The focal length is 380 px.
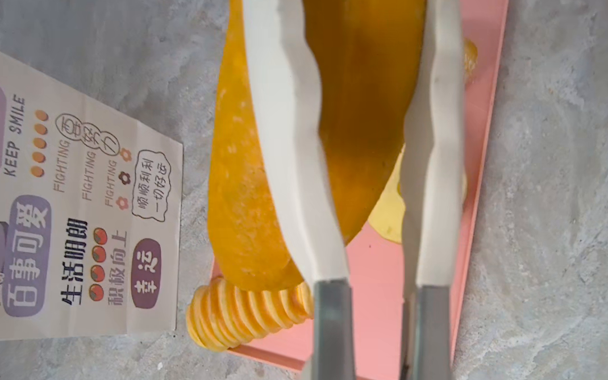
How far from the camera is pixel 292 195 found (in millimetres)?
76

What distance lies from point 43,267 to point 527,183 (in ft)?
1.340

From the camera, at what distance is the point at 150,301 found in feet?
1.406

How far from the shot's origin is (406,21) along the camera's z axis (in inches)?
3.68

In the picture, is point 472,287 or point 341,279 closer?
point 341,279

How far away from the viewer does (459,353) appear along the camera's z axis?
0.964 ft

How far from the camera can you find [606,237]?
0.263 meters

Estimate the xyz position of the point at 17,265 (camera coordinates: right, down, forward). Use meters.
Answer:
(-0.218, 0.059, 0.342)

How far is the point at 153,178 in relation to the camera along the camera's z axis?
1.524 ft

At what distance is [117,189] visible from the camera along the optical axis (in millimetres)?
426

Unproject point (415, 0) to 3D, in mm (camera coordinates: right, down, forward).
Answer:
(26, -39, 93)

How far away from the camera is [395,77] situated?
9.7cm

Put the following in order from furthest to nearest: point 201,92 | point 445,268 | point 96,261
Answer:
point 201,92
point 96,261
point 445,268

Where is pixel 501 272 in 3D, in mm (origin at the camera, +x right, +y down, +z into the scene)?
(167, 65, 295)

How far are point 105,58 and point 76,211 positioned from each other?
0.310 m

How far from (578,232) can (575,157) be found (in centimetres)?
5.9

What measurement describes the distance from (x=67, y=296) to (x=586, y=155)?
0.452 metres

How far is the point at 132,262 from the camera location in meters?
0.422

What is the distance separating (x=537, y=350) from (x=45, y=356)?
610 millimetres

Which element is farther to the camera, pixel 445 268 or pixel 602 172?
pixel 602 172

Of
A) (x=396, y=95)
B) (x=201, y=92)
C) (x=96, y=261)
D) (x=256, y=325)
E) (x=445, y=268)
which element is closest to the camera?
(x=445, y=268)

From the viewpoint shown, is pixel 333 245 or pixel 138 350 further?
pixel 138 350

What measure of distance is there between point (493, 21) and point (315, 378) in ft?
1.248
